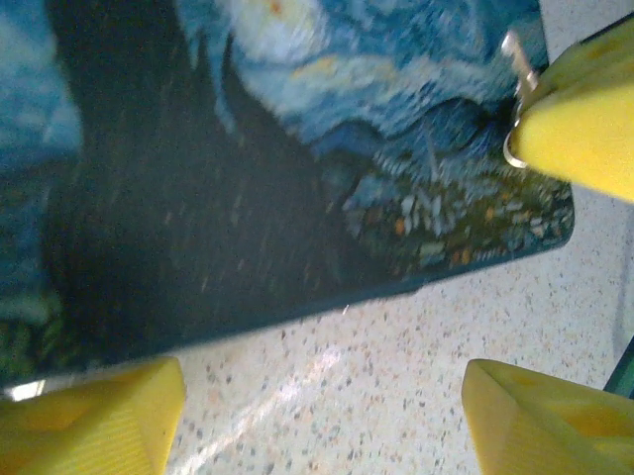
The point at <311, 250> appears at a camera distance of 7.4 centimeters.
The camera is separated from the point at <229, 218> by 6.5 centimeters.
Measured from the camera, the point at <383, 31> is 9.1 centimeters away.
From the camera's viewpoint, the farther of the point at <283, 70> and the point at <578, 177> is the point at <578, 177>.
The z-distance from the camera to the point at <312, 253> is 7.4 centimeters.
